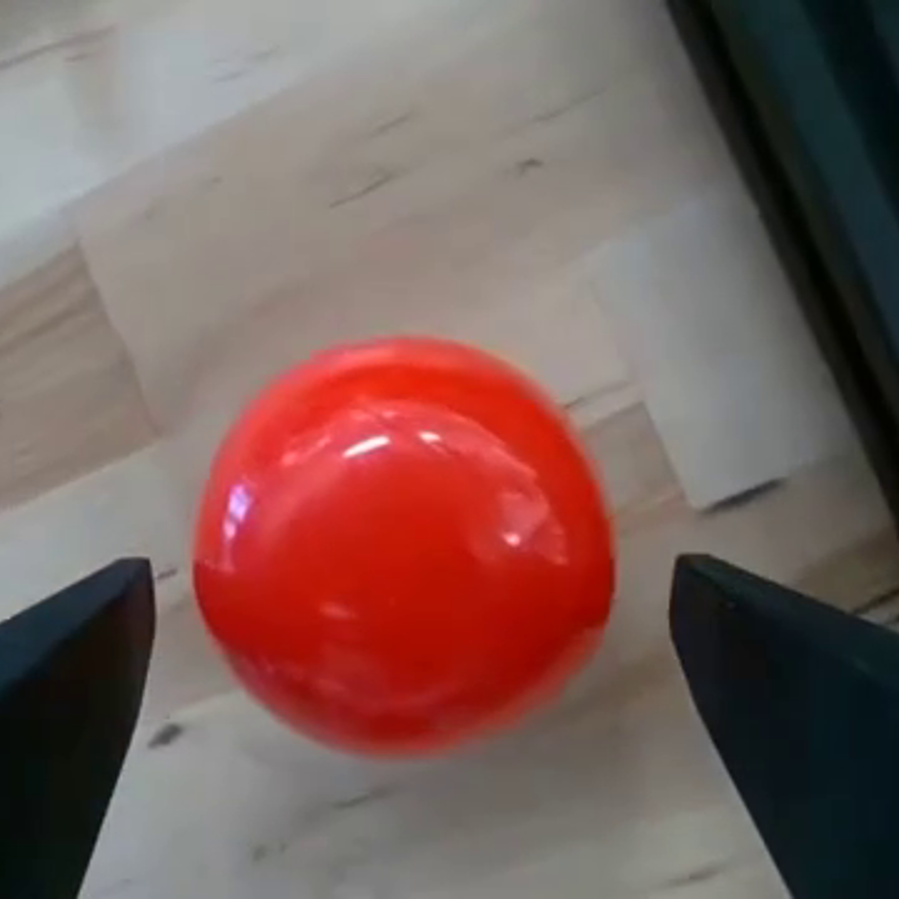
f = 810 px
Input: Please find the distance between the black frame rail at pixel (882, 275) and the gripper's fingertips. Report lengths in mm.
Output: 73 millimeters
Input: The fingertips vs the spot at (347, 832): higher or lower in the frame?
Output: higher
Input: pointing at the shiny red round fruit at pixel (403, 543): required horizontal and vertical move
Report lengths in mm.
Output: 3 millimeters left, then 13 millimeters up
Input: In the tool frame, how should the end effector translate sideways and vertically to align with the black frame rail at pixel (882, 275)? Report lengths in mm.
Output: 60 millimeters right, then 41 millimeters up
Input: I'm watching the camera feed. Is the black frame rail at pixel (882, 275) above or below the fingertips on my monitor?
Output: above
